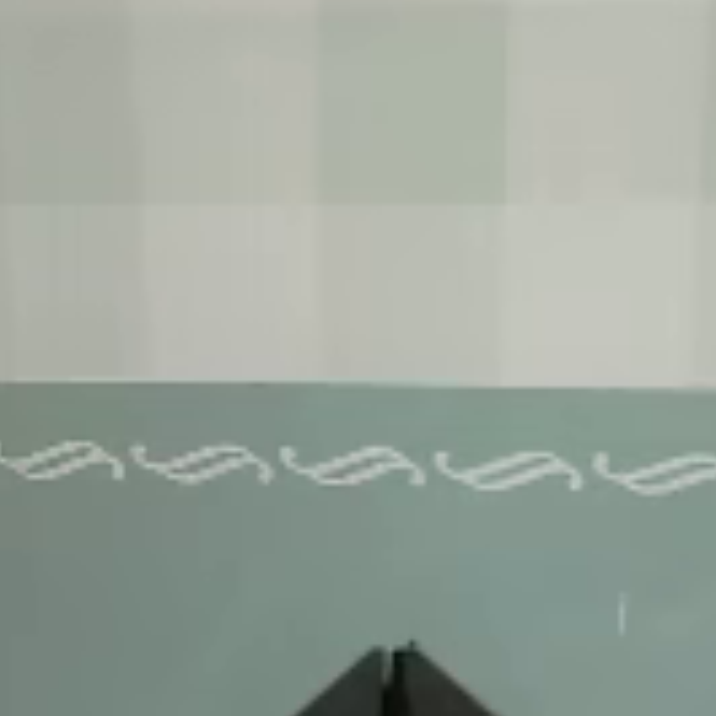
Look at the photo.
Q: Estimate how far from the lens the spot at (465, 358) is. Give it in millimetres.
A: 291
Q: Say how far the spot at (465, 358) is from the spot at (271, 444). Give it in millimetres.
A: 52
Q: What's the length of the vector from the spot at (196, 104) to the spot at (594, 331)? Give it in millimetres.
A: 105
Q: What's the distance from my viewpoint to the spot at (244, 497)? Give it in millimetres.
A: 306
